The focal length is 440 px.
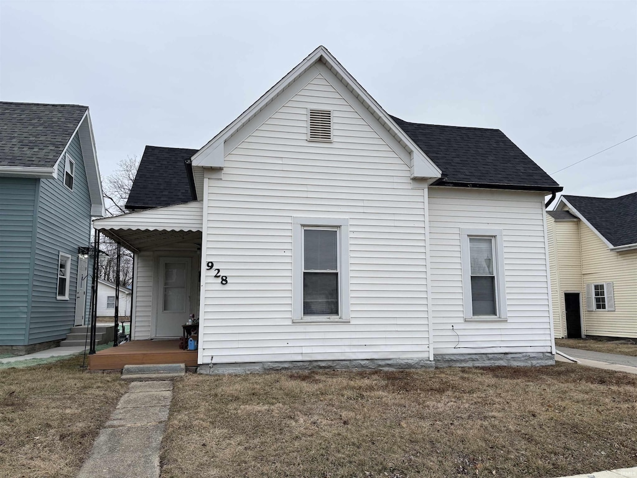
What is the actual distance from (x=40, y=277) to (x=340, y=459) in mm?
10618

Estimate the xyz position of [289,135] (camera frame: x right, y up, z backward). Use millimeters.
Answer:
(-559, 2003, -8484)

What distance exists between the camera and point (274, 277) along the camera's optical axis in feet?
26.3

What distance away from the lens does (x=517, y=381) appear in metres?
7.45

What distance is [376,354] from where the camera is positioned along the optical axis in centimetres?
824

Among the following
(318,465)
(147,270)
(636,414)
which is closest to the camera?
(318,465)

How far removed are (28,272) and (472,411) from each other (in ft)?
35.1

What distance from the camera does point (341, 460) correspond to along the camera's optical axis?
3971 millimetres

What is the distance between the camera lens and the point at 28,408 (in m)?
5.39

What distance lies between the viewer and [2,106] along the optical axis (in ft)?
42.2

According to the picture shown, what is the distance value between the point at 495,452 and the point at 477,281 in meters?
5.69

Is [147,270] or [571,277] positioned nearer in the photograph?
[147,270]

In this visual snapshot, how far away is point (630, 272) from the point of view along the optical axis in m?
17.7

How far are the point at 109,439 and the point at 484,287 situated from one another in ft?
25.4

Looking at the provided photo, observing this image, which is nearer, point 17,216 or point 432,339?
point 432,339

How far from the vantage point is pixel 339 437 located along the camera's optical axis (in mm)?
4484

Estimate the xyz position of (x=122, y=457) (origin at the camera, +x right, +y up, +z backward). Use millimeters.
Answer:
(-1805, -2011, -4047)

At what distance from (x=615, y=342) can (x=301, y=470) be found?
18852mm

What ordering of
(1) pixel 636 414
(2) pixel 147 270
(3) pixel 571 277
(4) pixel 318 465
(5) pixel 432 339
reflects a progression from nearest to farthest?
(4) pixel 318 465
(1) pixel 636 414
(5) pixel 432 339
(2) pixel 147 270
(3) pixel 571 277

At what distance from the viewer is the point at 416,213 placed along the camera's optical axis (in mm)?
8766

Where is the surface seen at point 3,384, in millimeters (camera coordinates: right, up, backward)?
(-4913, -2265, -6840)

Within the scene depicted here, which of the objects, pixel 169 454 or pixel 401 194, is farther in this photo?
pixel 401 194

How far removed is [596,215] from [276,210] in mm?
17773
